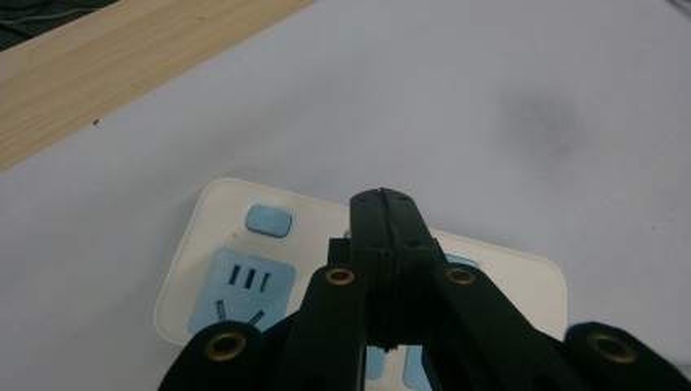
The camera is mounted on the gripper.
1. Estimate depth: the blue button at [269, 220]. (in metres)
0.151 metres
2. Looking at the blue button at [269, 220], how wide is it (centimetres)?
1.1 centimetres
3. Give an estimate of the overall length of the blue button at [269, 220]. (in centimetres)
1.9 centimetres
